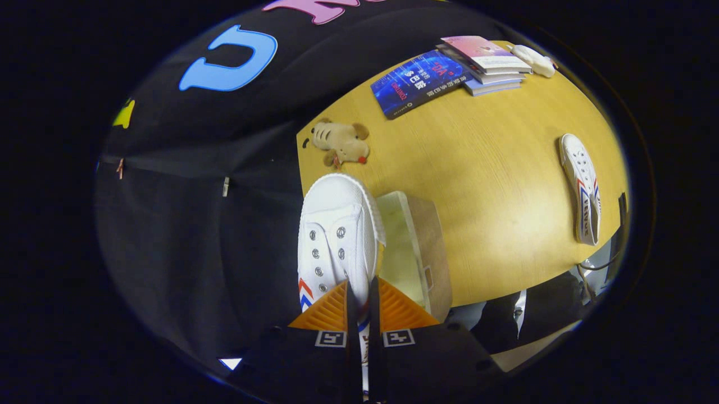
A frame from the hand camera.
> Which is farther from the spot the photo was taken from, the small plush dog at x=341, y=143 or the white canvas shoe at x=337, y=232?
the small plush dog
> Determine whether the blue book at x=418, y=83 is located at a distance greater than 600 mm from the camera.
no
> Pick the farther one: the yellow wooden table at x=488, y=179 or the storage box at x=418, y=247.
the yellow wooden table
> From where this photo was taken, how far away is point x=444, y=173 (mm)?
~362 mm
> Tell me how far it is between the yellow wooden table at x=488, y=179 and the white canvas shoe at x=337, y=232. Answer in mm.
~326 mm
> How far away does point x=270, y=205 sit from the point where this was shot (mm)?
~860 mm
